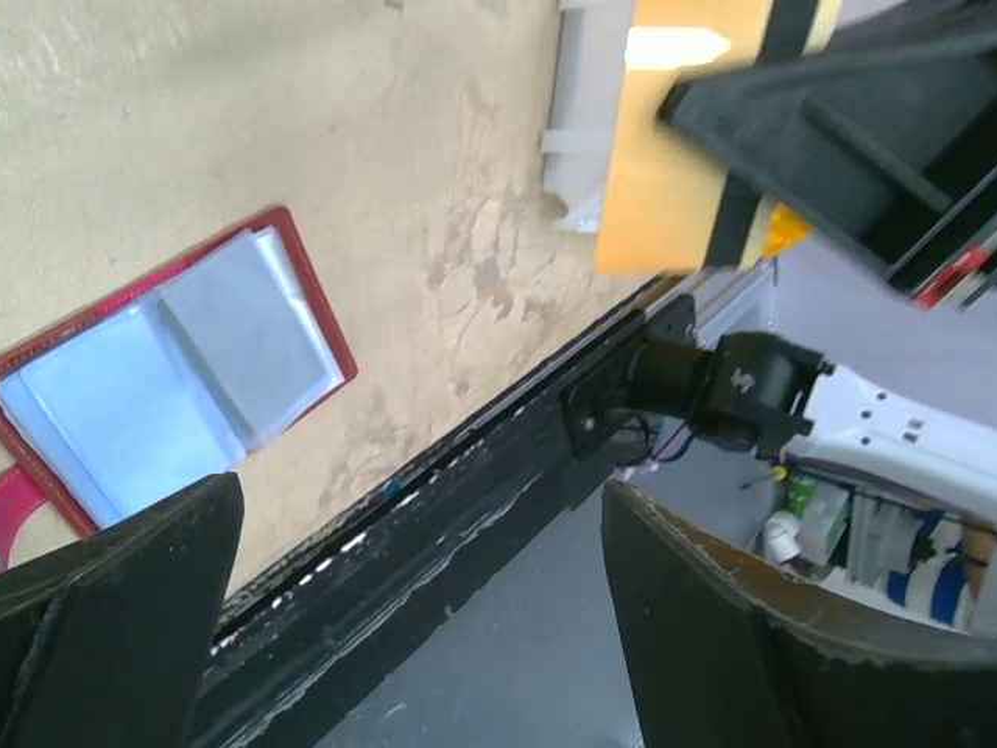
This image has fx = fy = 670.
Moving the gold credit card at x=684, y=217 over to the dark red card holder at x=28, y=483 requires a horizontal shift in the frame to the left.
The vertical direction in the picture that takes the dark red card holder at x=28, y=483 to the gold credit card at x=684, y=217 is up.
